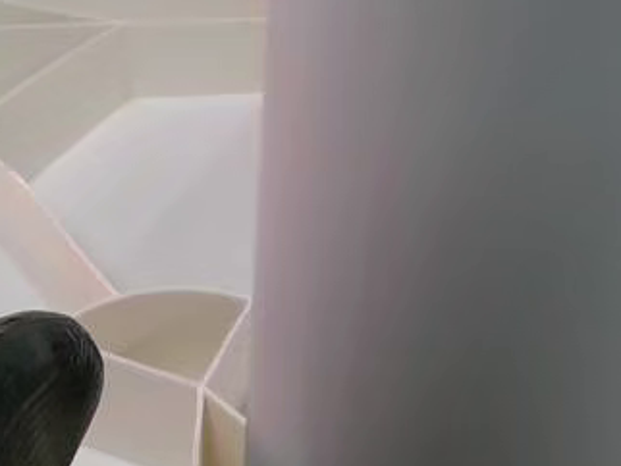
- Is pixel (10, 318) at a shallower depth than pixel (301, 409)?
- no
- What's the distance from my viewpoint to pixel (442, 422)? Roughly is fine.
- 6 cm, roughly.
- What's the distance to pixel (431, 372) from the camera position? Roughly is fine.
- Around 6 cm.
- Range to pixel (6, 345)? Roughly is fine.
- 8 cm.
